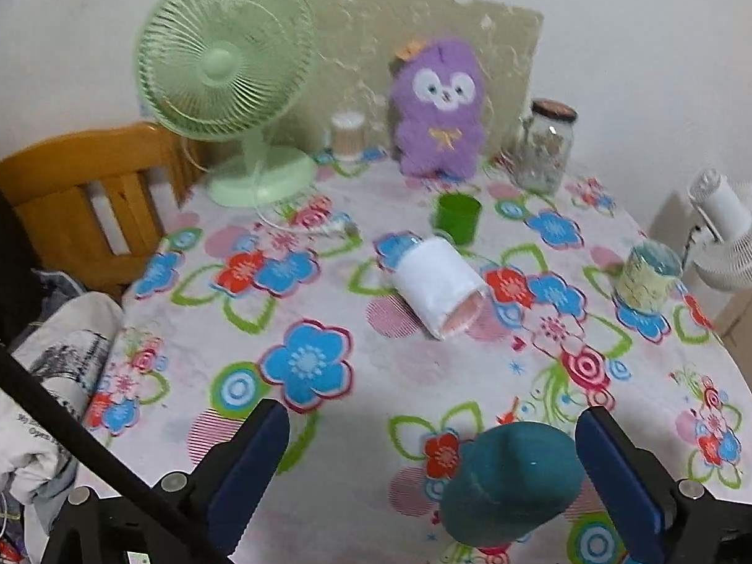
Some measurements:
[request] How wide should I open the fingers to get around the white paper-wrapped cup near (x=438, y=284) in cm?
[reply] For the white paper-wrapped cup near (x=438, y=284), the width is 6.2 cm.
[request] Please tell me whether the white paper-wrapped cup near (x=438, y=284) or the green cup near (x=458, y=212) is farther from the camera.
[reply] From the camera's viewpoint, the farther of the white paper-wrapped cup near (x=438, y=284) and the green cup near (x=458, y=212) is the green cup.
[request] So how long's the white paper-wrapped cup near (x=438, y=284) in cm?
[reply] End to end, the white paper-wrapped cup near (x=438, y=284) spans about 9.1 cm.
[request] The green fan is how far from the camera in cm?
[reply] The distance between the lens and the green fan is 28.6 cm.
